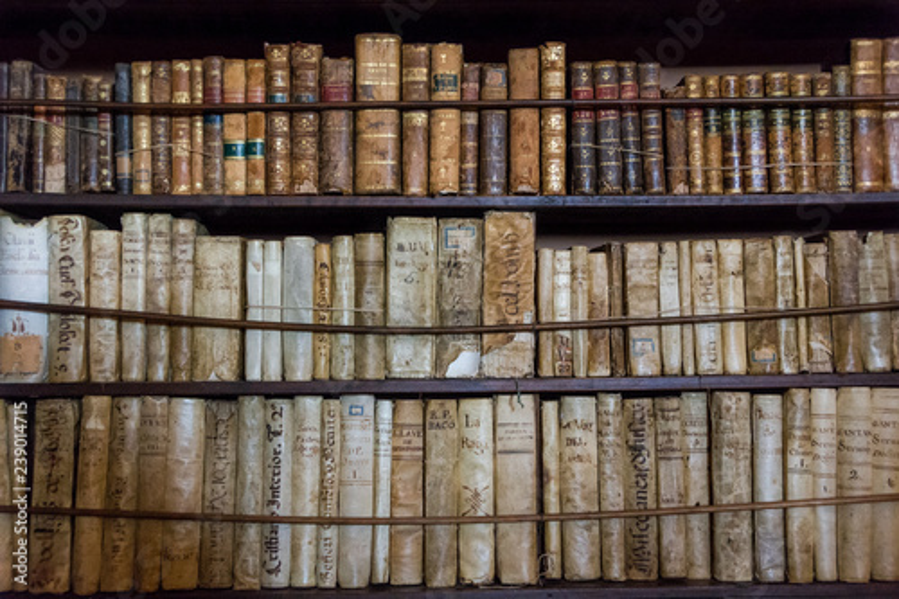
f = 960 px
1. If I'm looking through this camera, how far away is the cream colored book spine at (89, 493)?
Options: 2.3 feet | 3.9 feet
3.9 feet
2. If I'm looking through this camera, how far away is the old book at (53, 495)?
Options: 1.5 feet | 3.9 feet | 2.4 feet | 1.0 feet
3.9 feet
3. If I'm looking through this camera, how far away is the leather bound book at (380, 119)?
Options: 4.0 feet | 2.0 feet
4.0 feet
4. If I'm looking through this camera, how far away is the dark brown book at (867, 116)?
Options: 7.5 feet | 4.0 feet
4.0 feet
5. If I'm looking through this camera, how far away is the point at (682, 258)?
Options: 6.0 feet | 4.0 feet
4.0 feet
